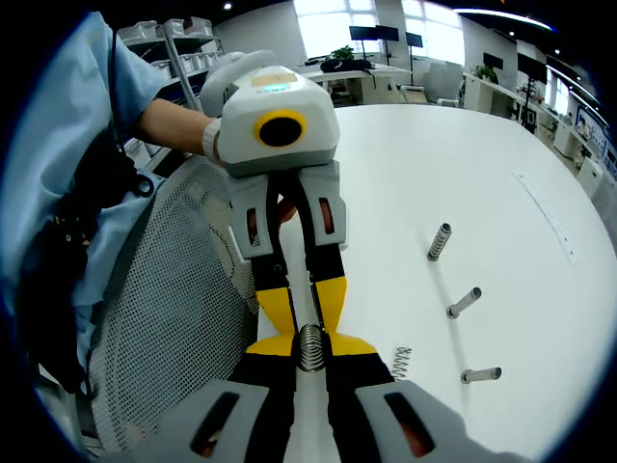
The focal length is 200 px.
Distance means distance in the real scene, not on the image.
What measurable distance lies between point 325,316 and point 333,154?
0.112 meters

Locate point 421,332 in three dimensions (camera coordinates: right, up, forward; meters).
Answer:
(0.120, -0.102, 0.183)

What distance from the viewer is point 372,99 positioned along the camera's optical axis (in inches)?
83.78

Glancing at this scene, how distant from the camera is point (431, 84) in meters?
1.475

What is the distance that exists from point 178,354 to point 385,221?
12.85 inches

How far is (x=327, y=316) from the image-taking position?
12.8 cm

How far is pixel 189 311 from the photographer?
20.6 cm

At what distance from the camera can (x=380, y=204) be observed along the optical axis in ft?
1.008

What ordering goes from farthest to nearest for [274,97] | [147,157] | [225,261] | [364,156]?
[147,157] > [364,156] > [225,261] > [274,97]

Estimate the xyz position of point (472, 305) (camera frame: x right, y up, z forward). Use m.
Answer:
(0.196, -0.081, 0.182)

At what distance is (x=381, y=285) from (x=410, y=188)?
0.190 m

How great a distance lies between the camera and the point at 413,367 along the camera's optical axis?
16.3 cm

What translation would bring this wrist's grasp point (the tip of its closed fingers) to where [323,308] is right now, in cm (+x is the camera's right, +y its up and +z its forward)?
(0.3, 1.6, 0.3)

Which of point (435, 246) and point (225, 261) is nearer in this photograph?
point (435, 246)

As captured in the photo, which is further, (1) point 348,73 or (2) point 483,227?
(1) point 348,73

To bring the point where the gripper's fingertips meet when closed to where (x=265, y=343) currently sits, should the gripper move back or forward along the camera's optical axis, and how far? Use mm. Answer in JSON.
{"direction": "back", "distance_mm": 38}

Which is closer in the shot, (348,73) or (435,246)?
(435,246)

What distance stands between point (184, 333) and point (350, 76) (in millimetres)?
2205

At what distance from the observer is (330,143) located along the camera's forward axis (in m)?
0.117

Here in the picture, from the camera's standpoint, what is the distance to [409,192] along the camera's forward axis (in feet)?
1.023

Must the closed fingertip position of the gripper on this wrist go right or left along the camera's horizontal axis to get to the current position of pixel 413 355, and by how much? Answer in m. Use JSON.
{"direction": "right", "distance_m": 0.102}

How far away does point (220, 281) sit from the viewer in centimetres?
26.2

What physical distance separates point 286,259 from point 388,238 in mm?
142

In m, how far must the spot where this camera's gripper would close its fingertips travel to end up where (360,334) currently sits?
0.096

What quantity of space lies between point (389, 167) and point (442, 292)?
26.0 centimetres

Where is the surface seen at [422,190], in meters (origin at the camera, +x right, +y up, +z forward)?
(0.191, 0.084, 0.309)

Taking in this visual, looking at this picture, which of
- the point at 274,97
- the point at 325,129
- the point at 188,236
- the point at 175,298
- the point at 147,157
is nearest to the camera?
the point at 274,97
